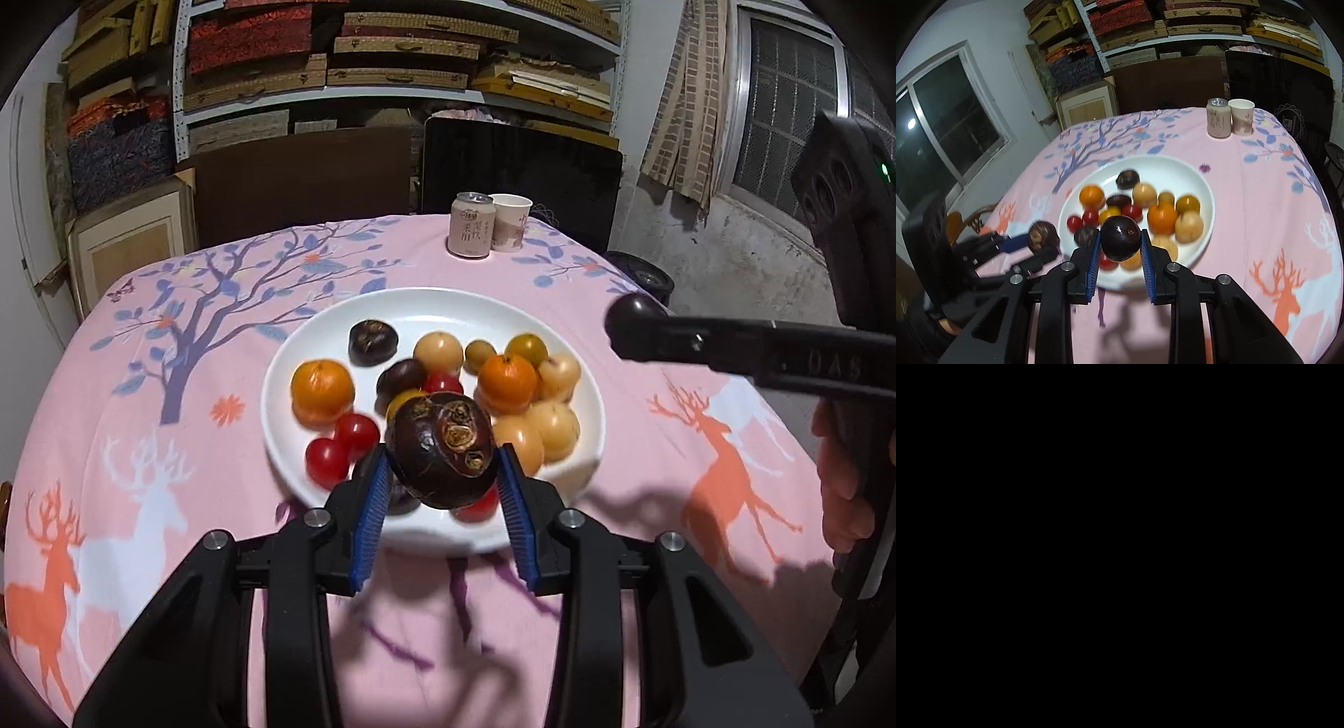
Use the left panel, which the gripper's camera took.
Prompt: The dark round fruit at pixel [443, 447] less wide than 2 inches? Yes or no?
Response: Yes.

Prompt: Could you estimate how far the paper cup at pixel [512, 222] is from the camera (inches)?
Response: 19.2 inches.

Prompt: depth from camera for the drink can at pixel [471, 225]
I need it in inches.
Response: 18.1 inches.

